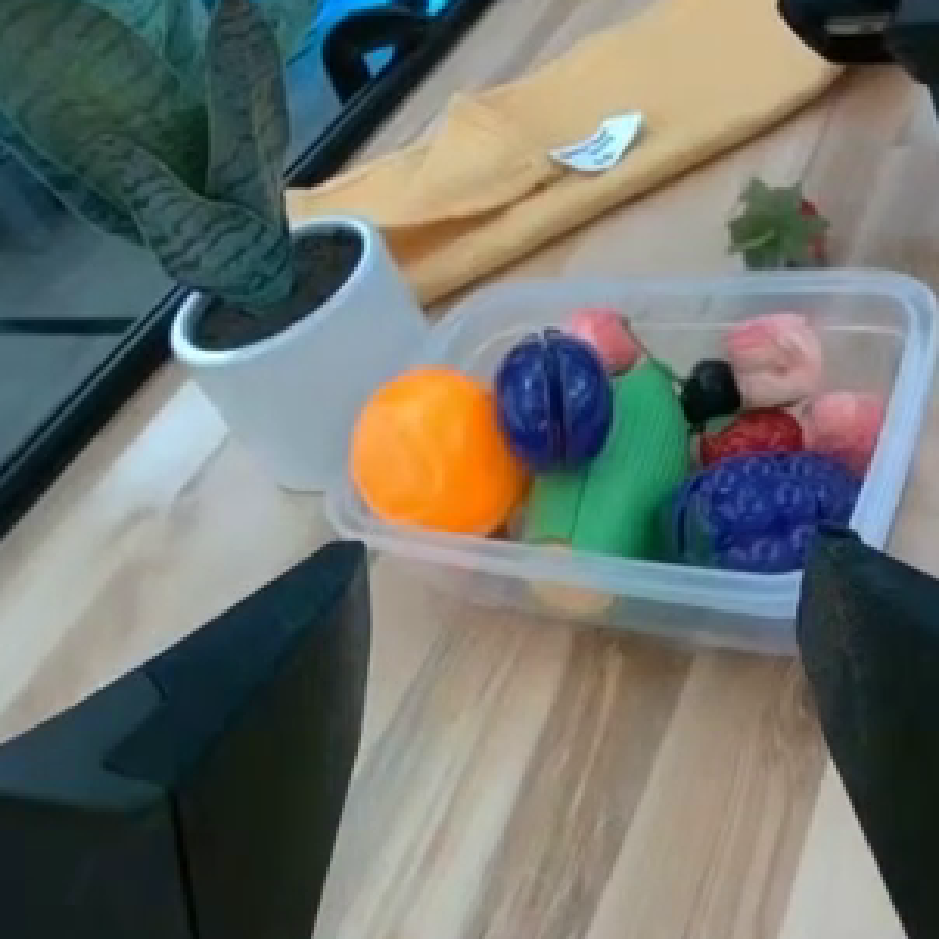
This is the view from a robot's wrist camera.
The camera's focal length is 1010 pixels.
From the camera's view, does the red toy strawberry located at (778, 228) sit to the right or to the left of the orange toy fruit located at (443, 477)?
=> Right.
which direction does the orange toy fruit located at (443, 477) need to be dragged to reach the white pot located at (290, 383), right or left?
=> Left.
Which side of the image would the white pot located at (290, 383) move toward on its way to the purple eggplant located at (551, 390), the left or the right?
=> Right.
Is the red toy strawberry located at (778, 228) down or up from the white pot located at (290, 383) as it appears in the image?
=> Up.
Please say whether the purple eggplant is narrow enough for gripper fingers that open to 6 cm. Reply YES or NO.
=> YES.
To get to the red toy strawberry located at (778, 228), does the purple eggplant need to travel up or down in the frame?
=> Up.
